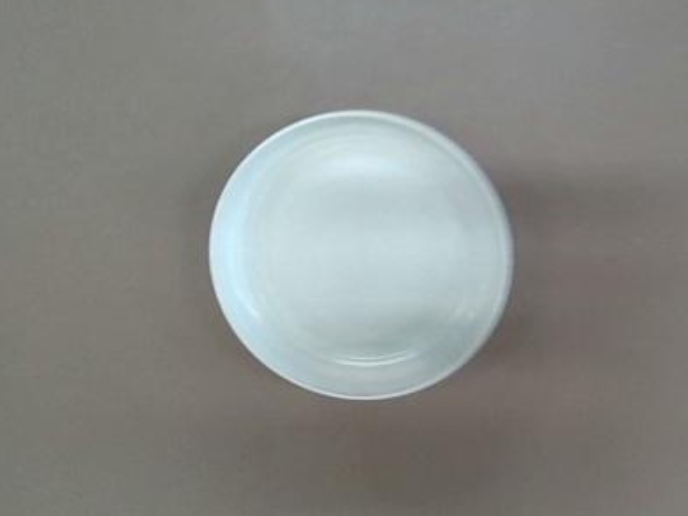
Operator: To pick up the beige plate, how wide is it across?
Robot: 0.202m.
